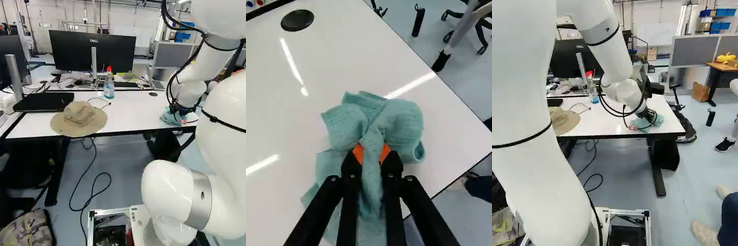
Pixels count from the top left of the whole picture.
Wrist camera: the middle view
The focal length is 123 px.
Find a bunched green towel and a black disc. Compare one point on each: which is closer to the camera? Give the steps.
Bunched green towel: pixel (401, 123), depth ≈ 14.4 cm
Black disc: pixel (297, 21), depth ≈ 31.7 cm
Compare the depths: 14.4 < 31.7
Closer to the camera: bunched green towel
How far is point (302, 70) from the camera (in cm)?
26.5
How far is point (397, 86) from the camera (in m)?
0.248
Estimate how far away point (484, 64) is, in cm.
127.4
